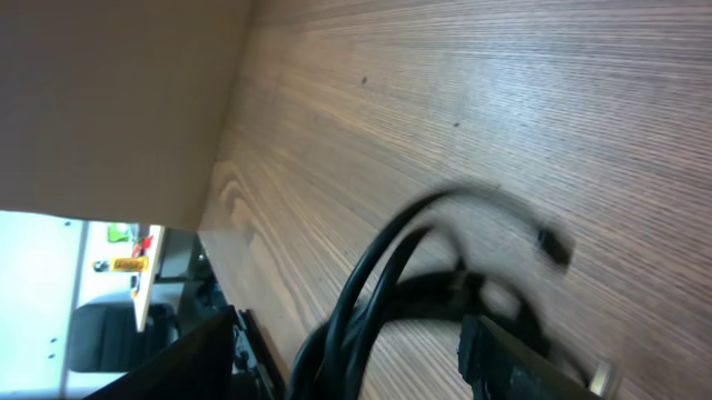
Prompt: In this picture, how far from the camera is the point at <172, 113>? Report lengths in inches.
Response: 31.1

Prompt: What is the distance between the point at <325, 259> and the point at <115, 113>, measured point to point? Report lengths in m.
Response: 0.593

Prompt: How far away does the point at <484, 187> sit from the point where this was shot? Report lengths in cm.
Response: 27.9

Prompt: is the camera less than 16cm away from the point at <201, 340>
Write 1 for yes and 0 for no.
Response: 1

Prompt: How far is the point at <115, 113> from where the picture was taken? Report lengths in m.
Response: 0.733

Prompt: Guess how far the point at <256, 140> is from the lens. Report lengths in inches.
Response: 26.5

